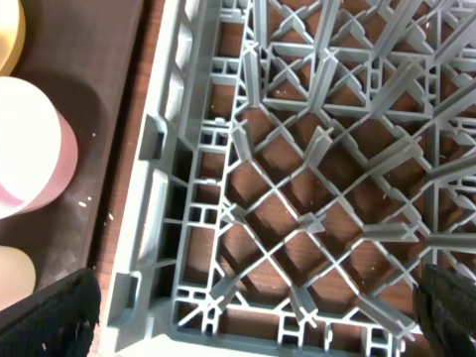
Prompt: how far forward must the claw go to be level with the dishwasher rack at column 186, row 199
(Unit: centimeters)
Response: 16.7 centimeters

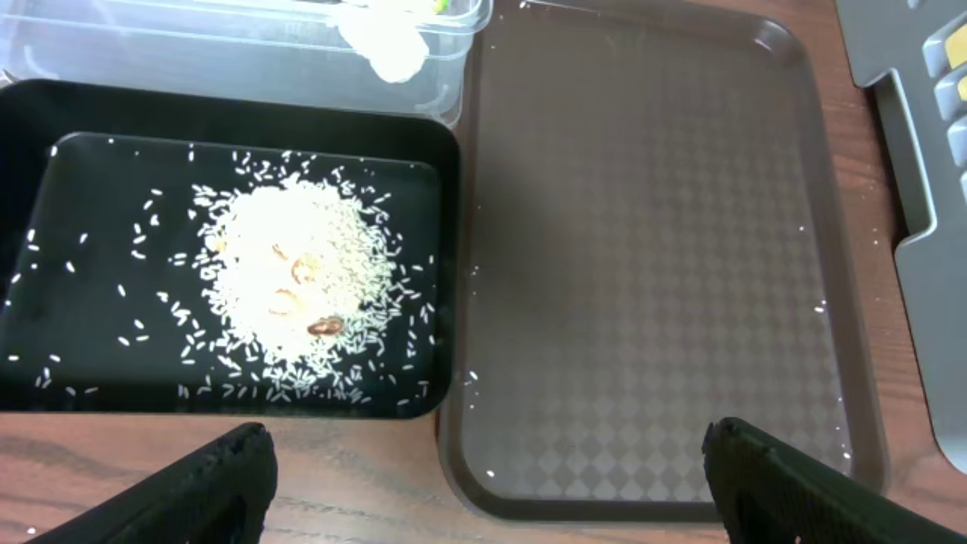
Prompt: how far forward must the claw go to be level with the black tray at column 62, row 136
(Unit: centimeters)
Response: 25.0 centimeters

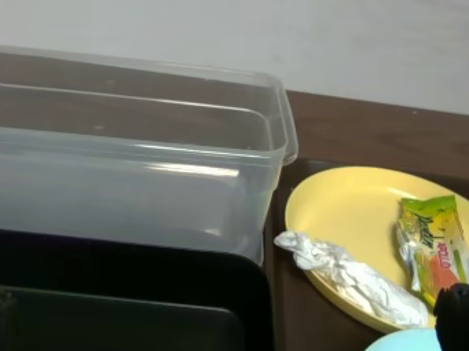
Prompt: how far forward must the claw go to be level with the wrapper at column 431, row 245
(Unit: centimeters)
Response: 21.4 centimeters

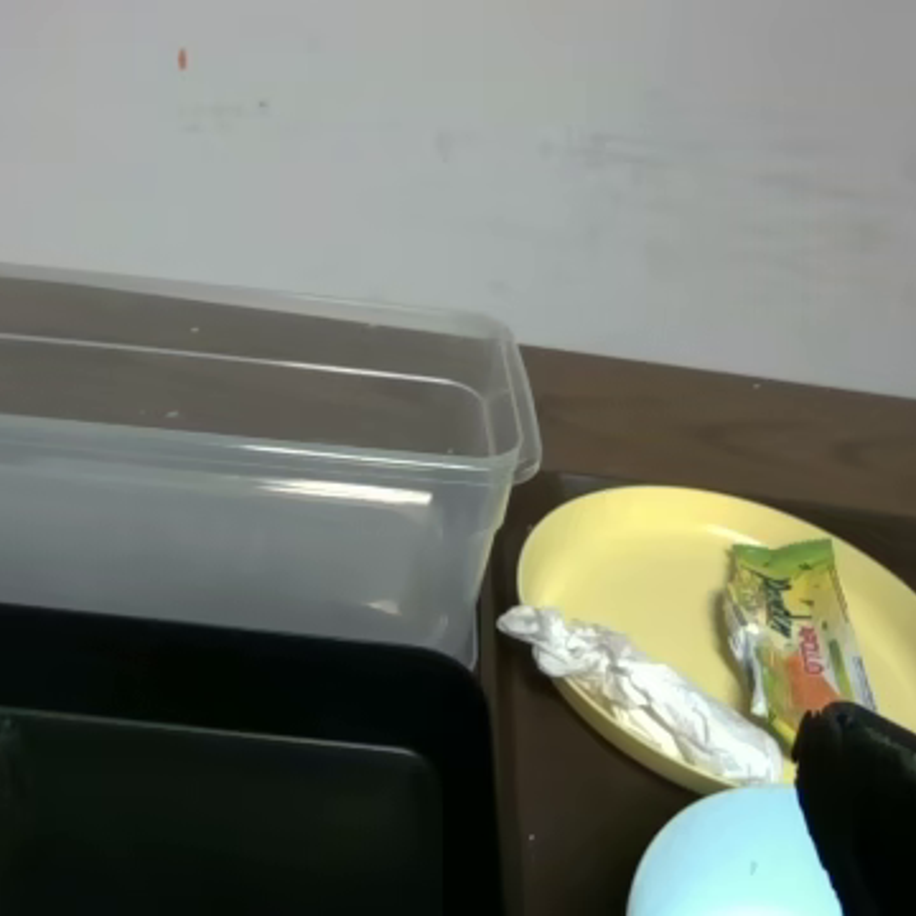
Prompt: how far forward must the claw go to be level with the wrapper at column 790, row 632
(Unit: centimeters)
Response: 21.5 centimeters

